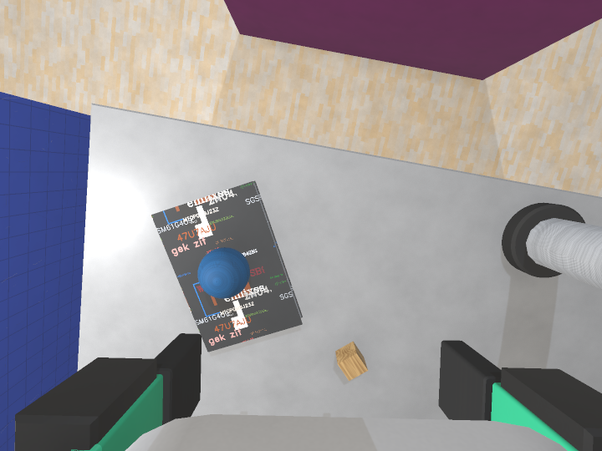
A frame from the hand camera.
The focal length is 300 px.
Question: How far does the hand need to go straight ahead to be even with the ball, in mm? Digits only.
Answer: 196

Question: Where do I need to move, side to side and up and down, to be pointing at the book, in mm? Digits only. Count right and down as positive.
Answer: [-71, -38]

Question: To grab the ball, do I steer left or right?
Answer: left

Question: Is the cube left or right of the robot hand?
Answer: right

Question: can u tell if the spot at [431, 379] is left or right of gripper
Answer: right

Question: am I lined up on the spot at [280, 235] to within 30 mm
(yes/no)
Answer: No.

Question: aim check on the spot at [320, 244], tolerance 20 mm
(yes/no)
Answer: No.

